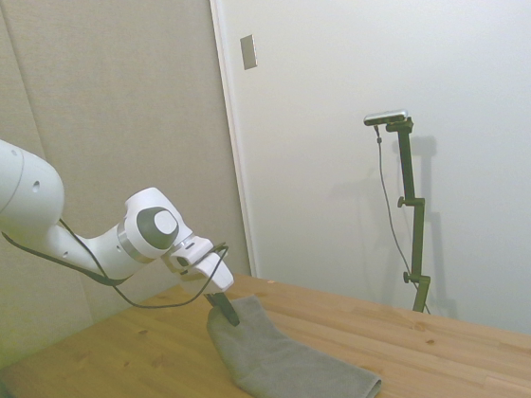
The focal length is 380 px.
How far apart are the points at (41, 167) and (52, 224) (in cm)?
8.2
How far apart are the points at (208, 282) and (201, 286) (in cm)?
4.6
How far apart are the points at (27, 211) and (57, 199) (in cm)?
4.2
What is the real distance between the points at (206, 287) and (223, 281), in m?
0.07
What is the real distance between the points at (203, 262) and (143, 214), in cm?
14.5
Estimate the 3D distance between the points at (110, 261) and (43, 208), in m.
0.20
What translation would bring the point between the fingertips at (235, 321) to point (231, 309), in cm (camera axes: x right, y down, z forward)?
-0.7, -3.0, -1.4
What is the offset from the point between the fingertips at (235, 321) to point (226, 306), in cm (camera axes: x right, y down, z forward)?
-1.9, -3.8, -2.2
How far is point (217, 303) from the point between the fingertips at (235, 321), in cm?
6.2
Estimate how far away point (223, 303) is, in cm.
81.1
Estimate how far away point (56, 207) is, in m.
0.52
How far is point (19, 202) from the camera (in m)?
0.47
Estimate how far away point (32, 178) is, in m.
0.48
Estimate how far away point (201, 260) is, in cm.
73.8
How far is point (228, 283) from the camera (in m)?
0.74
